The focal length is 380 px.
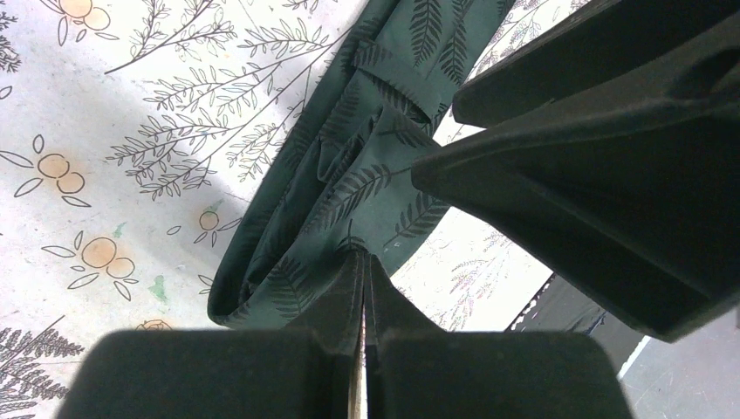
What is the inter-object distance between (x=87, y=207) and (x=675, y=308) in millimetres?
195

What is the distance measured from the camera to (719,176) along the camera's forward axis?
0.230 feet

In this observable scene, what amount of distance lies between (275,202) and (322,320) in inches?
3.98

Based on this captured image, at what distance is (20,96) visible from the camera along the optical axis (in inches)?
5.32

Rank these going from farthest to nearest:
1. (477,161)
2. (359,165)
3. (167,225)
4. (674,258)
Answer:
(167,225)
(359,165)
(477,161)
(674,258)

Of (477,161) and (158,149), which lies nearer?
(477,161)

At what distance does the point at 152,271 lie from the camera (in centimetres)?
15.9

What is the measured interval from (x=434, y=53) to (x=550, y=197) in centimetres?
12.4

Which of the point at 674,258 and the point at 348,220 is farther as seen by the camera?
the point at 348,220

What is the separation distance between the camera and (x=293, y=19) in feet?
0.559

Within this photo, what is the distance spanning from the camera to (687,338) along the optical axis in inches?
13.35

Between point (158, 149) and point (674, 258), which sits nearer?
point (674, 258)

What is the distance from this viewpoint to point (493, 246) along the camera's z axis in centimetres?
23.5

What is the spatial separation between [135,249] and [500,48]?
0.217m

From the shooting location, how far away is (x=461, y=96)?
5.38 inches

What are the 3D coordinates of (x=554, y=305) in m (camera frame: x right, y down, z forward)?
(0.129, 0.065, 0.263)

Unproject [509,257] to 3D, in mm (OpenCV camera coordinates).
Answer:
(88, 28, 241)

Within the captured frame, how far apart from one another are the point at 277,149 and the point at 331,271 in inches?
2.66

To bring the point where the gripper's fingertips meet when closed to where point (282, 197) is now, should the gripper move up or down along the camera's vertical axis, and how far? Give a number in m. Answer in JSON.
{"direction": "up", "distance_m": 0.026}

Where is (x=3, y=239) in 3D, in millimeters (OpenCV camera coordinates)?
(-137, 10, 138)

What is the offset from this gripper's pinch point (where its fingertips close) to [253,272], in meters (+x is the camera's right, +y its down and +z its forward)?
(-0.048, 0.006, 0.010)

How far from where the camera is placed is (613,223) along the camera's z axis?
8.4 centimetres

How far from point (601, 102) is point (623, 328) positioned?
29.6cm

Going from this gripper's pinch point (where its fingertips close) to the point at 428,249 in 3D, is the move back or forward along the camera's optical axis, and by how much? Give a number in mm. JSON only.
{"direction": "forward", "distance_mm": 66}

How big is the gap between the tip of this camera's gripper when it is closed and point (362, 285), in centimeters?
4.0

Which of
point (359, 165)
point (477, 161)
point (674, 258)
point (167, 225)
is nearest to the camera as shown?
point (674, 258)

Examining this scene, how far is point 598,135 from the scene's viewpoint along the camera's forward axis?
0.072m
